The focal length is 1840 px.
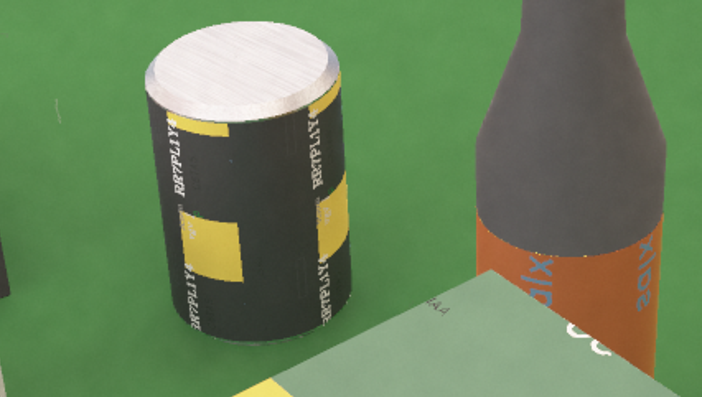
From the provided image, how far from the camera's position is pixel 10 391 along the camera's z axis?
71.2 centimetres

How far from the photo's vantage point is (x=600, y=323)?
586 mm

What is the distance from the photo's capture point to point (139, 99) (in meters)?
0.899

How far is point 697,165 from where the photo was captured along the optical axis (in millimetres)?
825

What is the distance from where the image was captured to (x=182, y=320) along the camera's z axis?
2.447ft

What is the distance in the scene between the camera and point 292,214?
27.37 inches

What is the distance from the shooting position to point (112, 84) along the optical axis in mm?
912
